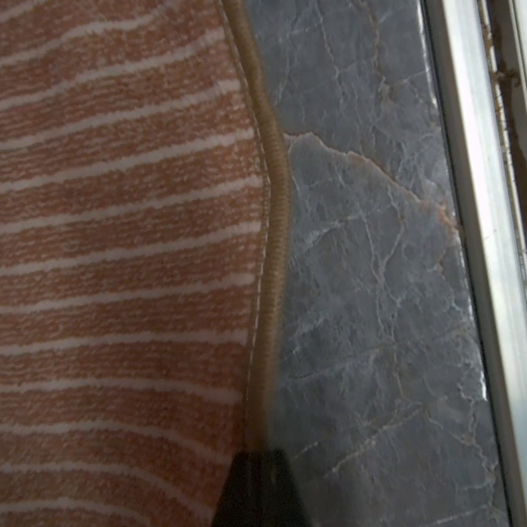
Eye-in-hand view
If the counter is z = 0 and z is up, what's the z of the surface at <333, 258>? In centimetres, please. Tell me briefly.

Its height is 0.0cm.

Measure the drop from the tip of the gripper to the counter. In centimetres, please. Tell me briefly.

I'd estimate 4.0cm.

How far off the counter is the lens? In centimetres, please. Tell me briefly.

It's 13.1cm up.

